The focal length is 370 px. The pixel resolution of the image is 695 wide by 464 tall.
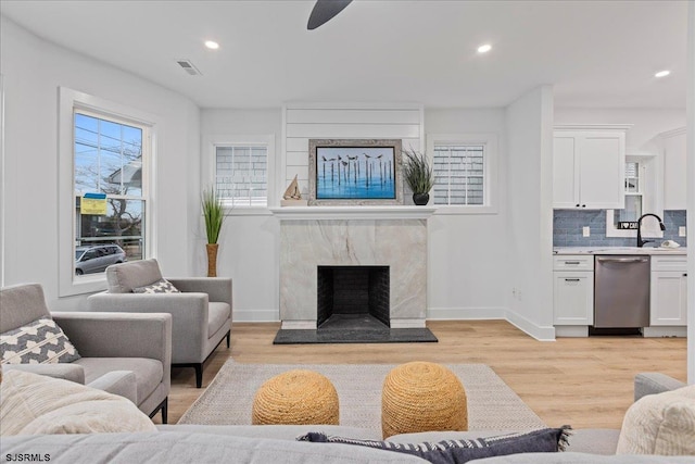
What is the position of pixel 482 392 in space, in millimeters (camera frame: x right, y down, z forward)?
(980, 1166, 2668)

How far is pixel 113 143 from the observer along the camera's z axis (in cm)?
362

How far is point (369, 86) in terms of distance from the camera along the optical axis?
3.93 m

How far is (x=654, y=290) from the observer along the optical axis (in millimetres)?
3963

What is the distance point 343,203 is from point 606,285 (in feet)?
9.89

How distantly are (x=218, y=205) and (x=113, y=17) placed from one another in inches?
88.7

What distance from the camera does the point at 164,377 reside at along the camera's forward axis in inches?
84.7

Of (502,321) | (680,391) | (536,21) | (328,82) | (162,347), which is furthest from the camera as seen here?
(502,321)

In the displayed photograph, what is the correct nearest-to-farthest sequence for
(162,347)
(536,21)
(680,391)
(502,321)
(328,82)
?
(680,391)
(162,347)
(536,21)
(328,82)
(502,321)

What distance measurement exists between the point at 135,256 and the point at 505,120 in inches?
183

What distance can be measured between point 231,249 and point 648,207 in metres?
5.24

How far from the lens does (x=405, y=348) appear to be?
3654mm

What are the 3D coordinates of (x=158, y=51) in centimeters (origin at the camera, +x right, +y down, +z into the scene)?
(-161, -154, 313)

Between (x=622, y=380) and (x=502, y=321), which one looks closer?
(x=622, y=380)

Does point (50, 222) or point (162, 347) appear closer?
point (162, 347)

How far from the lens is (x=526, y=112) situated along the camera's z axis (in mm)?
4180

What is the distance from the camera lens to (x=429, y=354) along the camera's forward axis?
3.47 metres

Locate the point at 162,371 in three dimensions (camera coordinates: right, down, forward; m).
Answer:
(-1.07, 0.80, 2.12)

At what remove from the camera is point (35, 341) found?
1848 millimetres

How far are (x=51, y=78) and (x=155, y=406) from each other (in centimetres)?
277

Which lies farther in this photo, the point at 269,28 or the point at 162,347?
the point at 269,28

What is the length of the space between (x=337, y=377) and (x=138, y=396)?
149 centimetres

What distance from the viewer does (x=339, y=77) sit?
3.70 meters
